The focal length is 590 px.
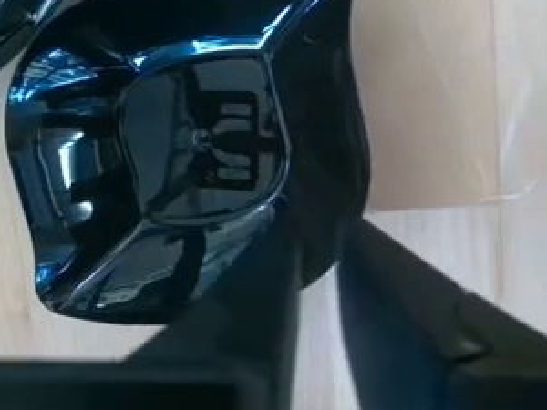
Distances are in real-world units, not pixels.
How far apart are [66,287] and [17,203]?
0.152 ft

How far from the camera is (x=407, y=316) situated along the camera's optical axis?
0.237ft

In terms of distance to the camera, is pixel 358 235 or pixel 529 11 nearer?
pixel 358 235

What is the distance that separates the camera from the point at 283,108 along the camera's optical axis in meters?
0.128

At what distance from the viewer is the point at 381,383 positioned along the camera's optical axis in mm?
84

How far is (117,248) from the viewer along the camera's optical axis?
0.459 ft

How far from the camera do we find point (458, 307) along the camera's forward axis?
73 millimetres

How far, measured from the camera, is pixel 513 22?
14.6 cm

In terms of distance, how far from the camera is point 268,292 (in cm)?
7.6

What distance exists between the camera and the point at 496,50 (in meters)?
0.148

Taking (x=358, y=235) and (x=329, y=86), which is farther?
(x=329, y=86)

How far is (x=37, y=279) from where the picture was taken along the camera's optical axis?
0.475 ft

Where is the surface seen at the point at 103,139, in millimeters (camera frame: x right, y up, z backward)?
(-40, 15, -135)

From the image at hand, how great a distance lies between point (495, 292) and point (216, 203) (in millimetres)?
79

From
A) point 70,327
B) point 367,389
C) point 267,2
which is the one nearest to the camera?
point 367,389

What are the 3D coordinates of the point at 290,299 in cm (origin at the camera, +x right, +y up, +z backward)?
(0.2, -1.2, -7.6)

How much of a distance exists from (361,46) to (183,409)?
0.132m

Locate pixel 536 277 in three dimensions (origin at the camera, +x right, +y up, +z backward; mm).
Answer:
(69, -19, -157)

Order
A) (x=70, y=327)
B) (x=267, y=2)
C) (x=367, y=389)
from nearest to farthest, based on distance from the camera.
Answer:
(x=367, y=389) < (x=267, y=2) < (x=70, y=327)

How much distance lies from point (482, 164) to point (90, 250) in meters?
0.101

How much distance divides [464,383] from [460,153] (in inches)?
4.12

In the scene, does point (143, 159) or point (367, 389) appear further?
point (143, 159)
